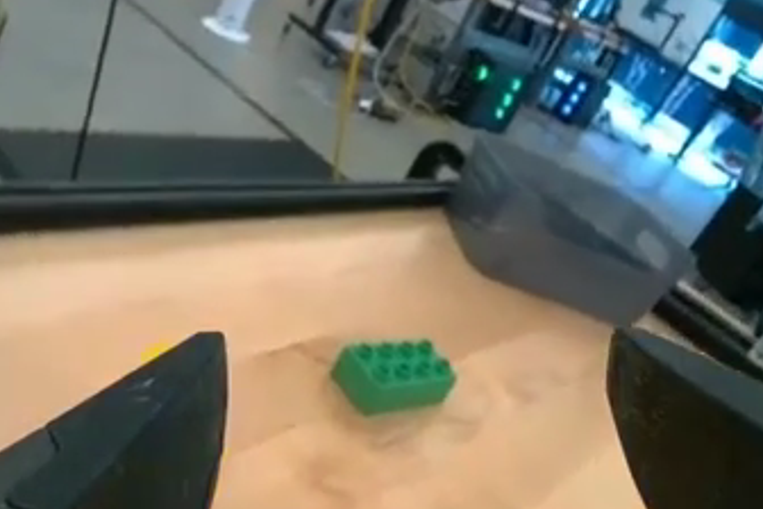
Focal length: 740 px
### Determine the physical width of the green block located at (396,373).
It measures about 1.4 inches.

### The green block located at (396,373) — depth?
15.0 inches, roughly.

